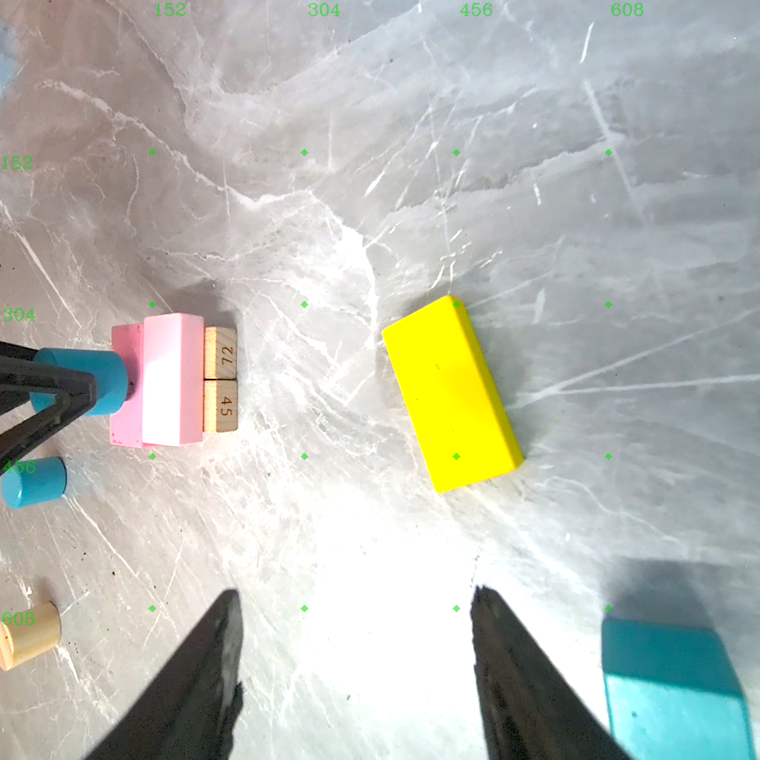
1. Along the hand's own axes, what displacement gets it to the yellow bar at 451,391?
3.4 cm to the right, 1.4 cm up, 6.8 cm forward.
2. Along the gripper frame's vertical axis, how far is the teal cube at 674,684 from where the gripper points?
2.5 cm down.
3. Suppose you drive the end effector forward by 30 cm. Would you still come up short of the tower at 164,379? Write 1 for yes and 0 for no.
0
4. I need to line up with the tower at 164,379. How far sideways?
9.2 cm to the left.
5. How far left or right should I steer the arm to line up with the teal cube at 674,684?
7.9 cm to the right.
